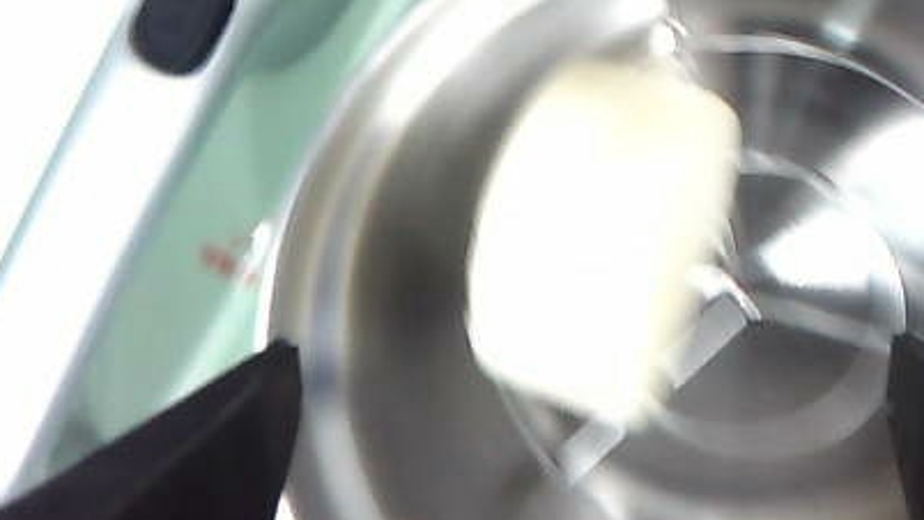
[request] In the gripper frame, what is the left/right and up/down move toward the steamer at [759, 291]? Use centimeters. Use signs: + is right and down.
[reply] (3.2, 3.2)
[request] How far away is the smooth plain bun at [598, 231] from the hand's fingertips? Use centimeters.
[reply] 5.4
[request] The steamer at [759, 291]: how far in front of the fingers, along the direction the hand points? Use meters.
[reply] 0.073
